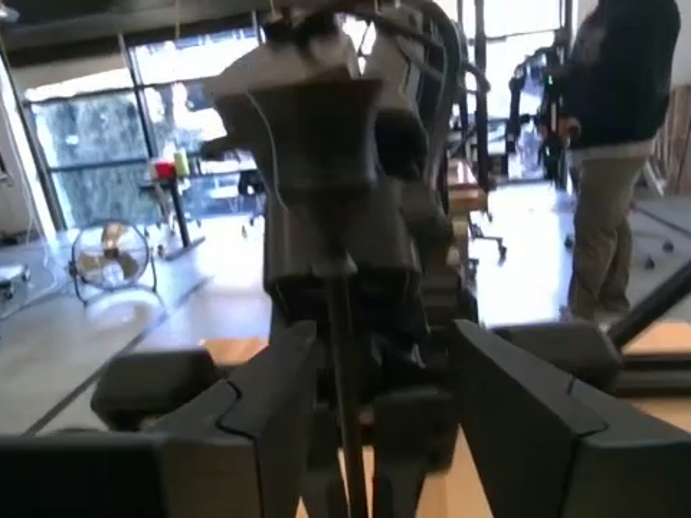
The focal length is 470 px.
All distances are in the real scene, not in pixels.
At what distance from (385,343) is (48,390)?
2.875m

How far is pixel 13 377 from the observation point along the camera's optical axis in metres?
2.613

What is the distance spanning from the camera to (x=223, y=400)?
6.7cm

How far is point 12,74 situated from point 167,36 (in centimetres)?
178.3

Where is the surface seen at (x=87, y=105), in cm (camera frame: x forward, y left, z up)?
(468.0, 261.8, 155.2)

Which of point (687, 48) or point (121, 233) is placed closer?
point (121, 233)

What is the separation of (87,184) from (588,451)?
18.475 feet

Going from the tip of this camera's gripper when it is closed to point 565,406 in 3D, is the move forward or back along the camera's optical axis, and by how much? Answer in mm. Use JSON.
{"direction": "back", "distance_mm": 44}

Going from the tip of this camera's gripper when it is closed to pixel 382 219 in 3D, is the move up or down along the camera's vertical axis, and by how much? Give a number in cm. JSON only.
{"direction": "up", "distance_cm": 3.2}

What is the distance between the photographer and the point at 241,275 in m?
3.788

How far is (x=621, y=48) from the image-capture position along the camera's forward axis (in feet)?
6.265

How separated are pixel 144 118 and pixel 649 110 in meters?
4.290

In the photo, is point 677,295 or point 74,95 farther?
point 74,95

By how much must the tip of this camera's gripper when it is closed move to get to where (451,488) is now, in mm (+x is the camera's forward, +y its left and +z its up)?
(340, -93, -203)

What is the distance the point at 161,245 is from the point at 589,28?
387.7 centimetres

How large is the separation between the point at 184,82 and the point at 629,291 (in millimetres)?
4110

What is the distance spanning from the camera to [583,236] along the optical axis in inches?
90.53

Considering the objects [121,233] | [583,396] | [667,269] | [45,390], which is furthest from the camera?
[121,233]

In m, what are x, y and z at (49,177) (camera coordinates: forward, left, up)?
(4.909, 3.150, 0.865)

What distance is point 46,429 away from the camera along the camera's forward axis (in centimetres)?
212.5

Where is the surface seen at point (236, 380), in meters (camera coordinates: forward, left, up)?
(0.073, 0.017, -0.019)

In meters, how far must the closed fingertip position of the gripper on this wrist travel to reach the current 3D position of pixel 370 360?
0.056

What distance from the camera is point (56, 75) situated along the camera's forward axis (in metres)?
4.749

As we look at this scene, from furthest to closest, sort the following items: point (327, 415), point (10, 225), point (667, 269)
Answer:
point (10, 225)
point (667, 269)
point (327, 415)

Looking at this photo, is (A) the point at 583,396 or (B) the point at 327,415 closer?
(A) the point at 583,396

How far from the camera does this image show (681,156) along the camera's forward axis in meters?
4.200

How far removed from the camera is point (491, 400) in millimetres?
82
